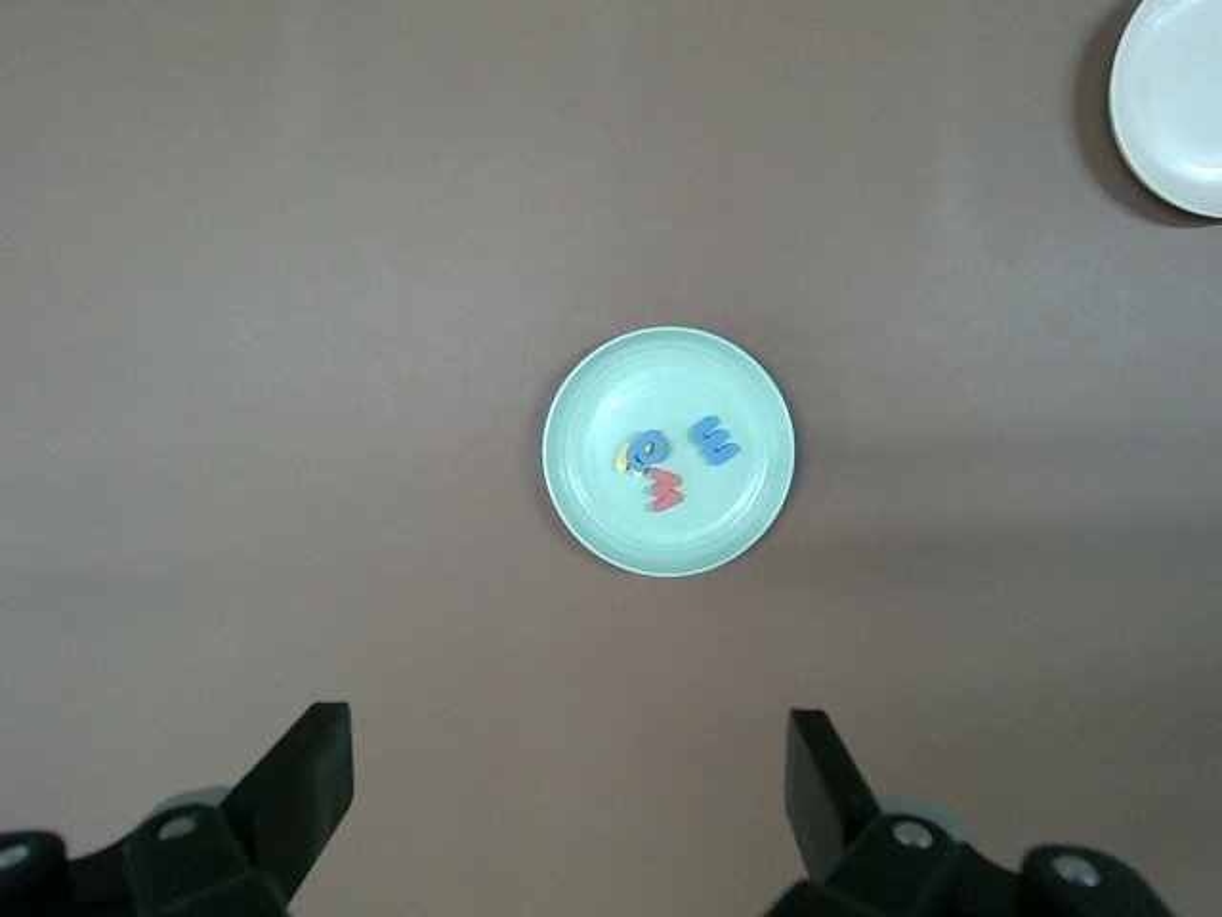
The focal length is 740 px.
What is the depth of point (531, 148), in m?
0.59
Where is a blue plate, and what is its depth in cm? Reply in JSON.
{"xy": [680, 392], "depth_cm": 60.2}
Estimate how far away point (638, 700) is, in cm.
63.7
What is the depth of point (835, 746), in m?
0.13
